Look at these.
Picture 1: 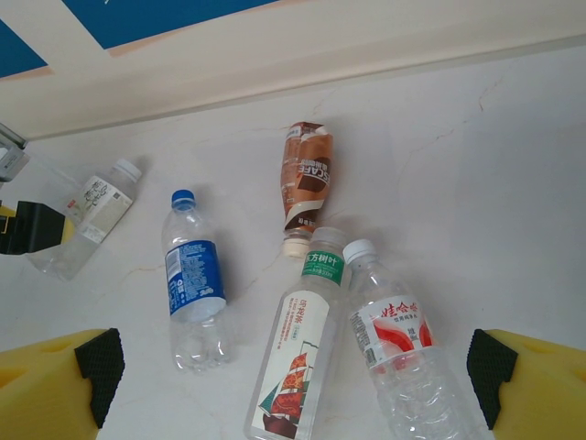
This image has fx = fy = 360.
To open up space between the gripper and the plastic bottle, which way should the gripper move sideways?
Left
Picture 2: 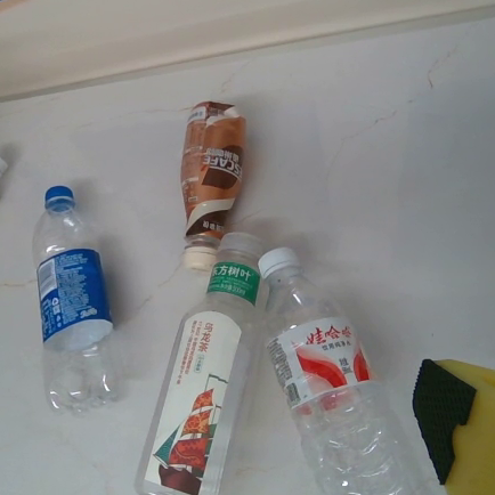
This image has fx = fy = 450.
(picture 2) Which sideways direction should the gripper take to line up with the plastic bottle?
Right
